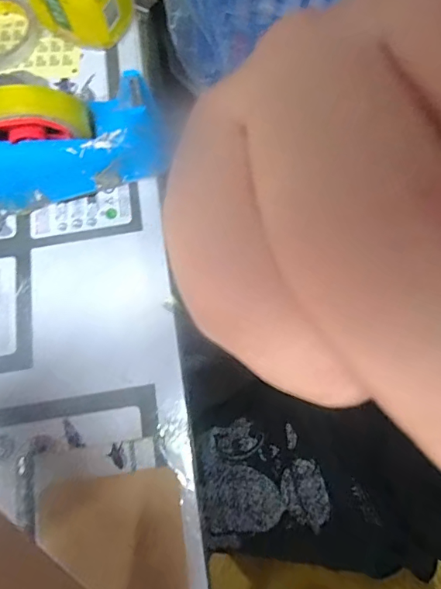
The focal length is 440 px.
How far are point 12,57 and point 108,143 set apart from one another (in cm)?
20.6

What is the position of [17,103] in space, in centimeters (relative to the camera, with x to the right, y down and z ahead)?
(-16.0, -15.0, 31.2)

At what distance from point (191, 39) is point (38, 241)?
0.946ft

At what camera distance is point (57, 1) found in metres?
0.373

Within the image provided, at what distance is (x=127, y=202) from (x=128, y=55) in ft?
0.594

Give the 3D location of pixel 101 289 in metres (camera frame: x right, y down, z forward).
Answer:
(-0.114, -0.008, 0.414)

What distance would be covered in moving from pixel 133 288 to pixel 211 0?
29.7 centimetres

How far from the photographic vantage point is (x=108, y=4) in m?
0.391

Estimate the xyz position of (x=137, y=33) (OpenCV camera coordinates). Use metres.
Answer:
(-0.097, -0.301, 0.453)

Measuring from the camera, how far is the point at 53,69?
1.450 feet

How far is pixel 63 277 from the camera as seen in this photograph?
411mm

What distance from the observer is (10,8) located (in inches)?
17.63

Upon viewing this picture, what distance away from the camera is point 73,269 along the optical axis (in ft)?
1.352

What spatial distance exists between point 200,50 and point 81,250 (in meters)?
0.277

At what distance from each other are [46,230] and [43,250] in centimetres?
2.0

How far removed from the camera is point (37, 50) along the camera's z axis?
1.459 ft

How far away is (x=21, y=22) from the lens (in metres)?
0.452

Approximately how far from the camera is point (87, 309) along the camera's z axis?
0.410 meters
